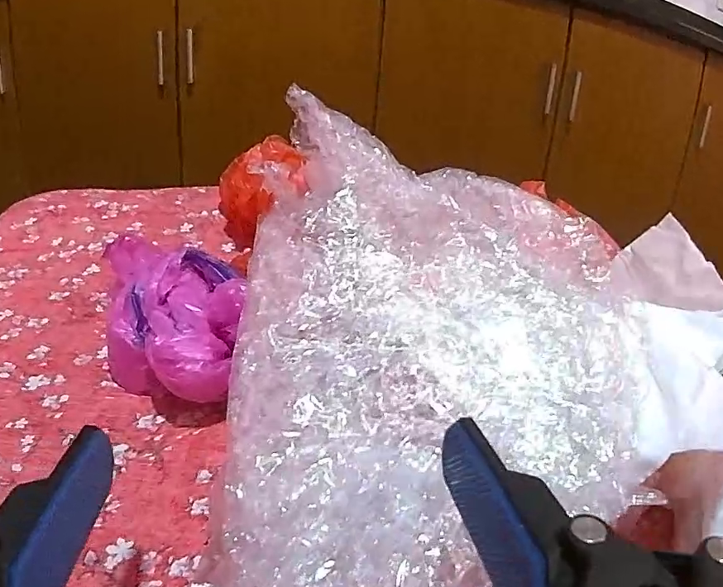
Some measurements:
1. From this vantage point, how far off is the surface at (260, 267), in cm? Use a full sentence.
The picture puts the surface at (260, 267) at a depth of 14.0 centimetres.
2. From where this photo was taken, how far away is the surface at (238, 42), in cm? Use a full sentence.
The camera's distance to the surface at (238, 42) comes out to 85.0 centimetres.
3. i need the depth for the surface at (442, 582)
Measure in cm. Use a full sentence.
The scene depth at the surface at (442, 582) is 10.4 centimetres.
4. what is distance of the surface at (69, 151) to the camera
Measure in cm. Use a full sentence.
The range from the camera to the surface at (69, 151) is 92.9 centimetres.
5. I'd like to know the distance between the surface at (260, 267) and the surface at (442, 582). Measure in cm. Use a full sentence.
As the crow flies, the surface at (260, 267) to the surface at (442, 582) is 9.5 centimetres.
